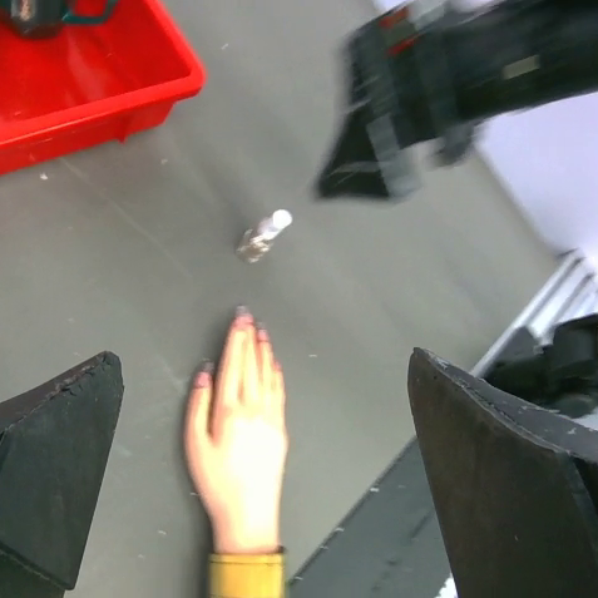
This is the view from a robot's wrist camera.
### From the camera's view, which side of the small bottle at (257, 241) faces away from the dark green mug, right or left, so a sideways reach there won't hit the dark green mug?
right

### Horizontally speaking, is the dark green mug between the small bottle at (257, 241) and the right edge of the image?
no

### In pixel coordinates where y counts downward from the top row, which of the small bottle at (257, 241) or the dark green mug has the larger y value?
the small bottle

